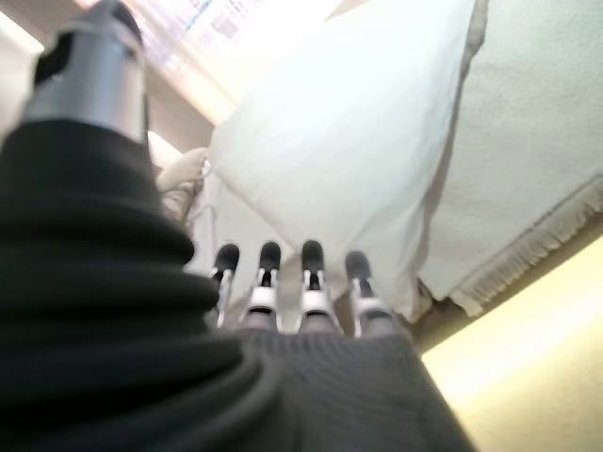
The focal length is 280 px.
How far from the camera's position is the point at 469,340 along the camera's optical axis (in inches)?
20.70

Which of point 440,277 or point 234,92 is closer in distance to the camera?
point 440,277

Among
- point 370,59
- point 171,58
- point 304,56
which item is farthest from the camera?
point 171,58

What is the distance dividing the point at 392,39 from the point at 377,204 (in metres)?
0.396

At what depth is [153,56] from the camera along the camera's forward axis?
2.704m

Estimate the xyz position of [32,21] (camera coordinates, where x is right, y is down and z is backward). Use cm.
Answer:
(-185.4, -160.3, -210.4)

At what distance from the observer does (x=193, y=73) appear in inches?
113.06

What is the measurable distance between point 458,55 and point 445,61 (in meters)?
0.025

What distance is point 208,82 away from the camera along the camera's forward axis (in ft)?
9.678

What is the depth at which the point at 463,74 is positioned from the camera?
47.4cm

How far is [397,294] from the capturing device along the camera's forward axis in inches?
18.30

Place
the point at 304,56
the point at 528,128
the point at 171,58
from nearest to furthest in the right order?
the point at 528,128, the point at 304,56, the point at 171,58

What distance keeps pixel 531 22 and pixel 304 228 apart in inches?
19.65

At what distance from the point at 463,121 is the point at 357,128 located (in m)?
0.172

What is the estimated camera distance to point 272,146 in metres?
0.731

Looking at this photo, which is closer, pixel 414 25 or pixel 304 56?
pixel 414 25

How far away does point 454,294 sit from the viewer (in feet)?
1.566

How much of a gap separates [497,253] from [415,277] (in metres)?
0.132

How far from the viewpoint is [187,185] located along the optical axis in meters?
1.477

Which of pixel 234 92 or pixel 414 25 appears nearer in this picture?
pixel 414 25

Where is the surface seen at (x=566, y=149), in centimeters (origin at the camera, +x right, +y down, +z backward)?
(41.9, -11.6, -39.4)

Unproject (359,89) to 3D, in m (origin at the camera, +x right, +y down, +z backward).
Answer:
(0.174, -0.289, -0.581)

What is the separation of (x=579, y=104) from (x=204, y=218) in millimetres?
1030
